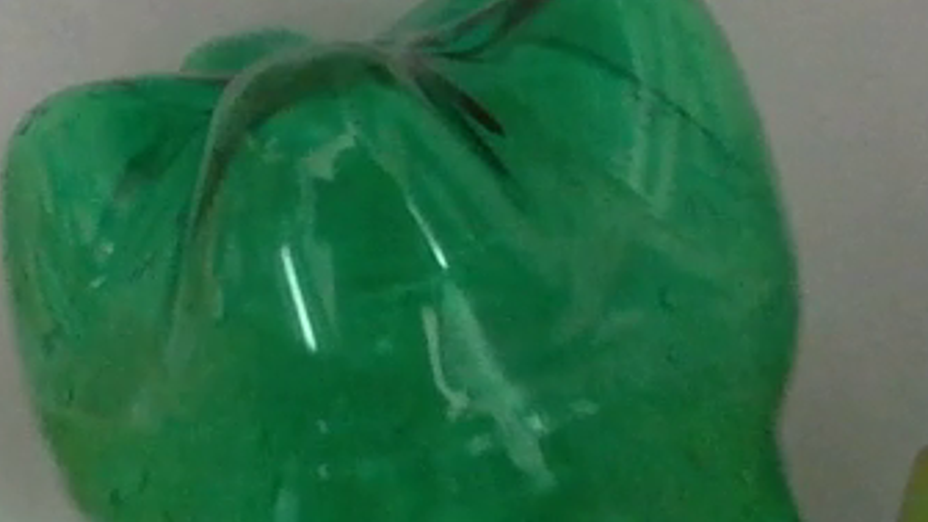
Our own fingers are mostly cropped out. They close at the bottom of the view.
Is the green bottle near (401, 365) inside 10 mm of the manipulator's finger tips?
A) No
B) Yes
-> A
